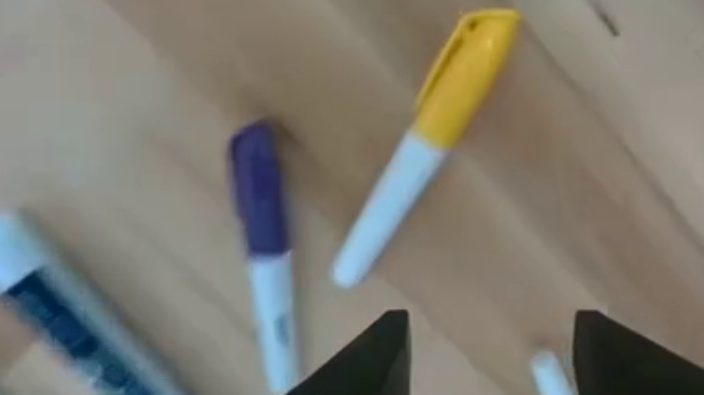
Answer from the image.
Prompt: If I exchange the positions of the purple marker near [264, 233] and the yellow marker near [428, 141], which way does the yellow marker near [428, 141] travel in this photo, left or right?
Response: left

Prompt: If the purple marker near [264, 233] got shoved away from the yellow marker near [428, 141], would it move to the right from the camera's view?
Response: no

